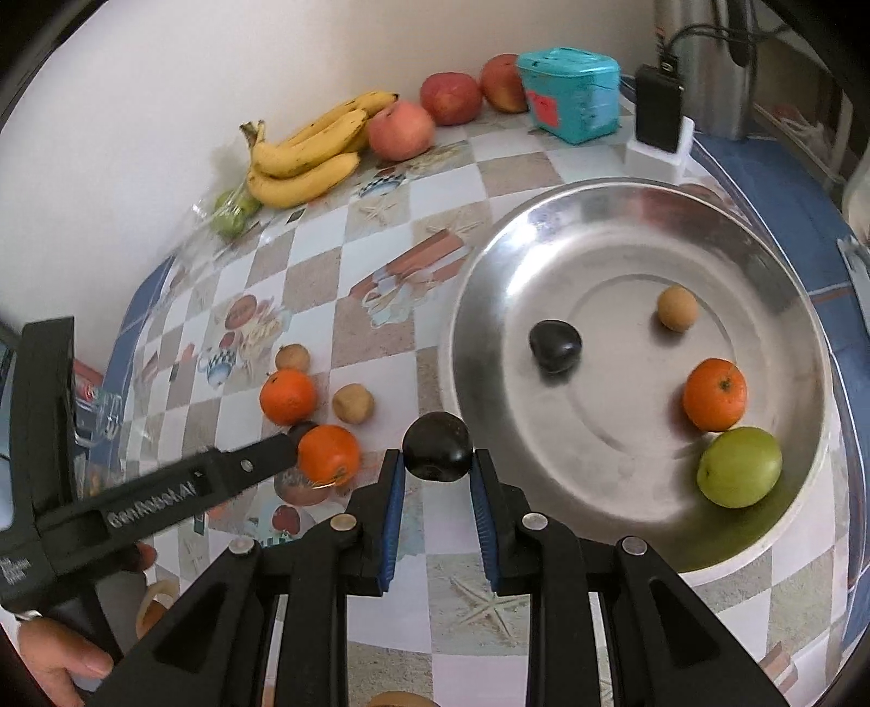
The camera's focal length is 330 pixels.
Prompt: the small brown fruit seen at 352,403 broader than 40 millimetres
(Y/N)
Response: N.

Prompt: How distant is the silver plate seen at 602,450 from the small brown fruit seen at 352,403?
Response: 141 millimetres.

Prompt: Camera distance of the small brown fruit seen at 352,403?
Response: 190 millimetres.

